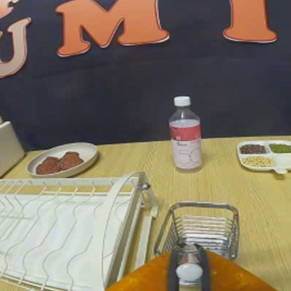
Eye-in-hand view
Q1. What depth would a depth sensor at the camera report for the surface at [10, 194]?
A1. It's roughly 50.9cm from the lens.

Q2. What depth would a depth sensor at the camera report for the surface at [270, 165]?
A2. It's roughly 44.5cm from the lens.

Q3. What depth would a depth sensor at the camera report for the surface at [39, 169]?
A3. It's roughly 60.4cm from the lens.

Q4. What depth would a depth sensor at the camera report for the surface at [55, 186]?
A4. It's roughly 52.2cm from the lens.

